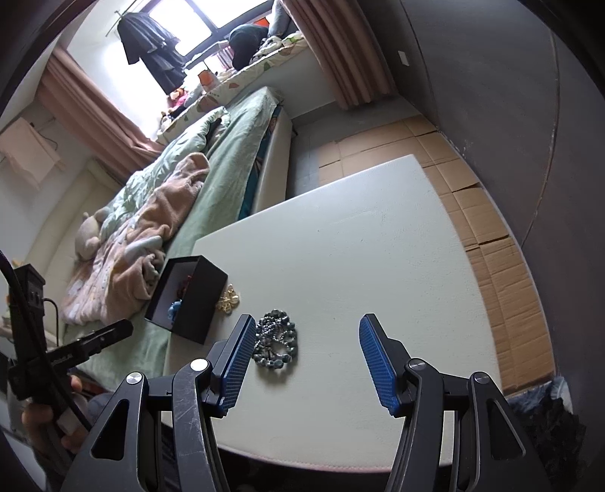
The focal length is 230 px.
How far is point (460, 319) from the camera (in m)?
0.160
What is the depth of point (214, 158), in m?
0.743
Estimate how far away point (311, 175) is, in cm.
117.4
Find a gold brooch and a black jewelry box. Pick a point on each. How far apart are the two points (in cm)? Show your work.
Gold brooch: pixel (228, 299), depth ≈ 31.0 cm
Black jewelry box: pixel (189, 297), depth ≈ 27.9 cm
Gap across the image ≈ 4.6 cm
Depth gap = 31.0 − 27.9 = 3.1 cm
Total distance = √(gap across the image² + depth gap²) = √(4.6² + 3.1²) = 5.5 cm
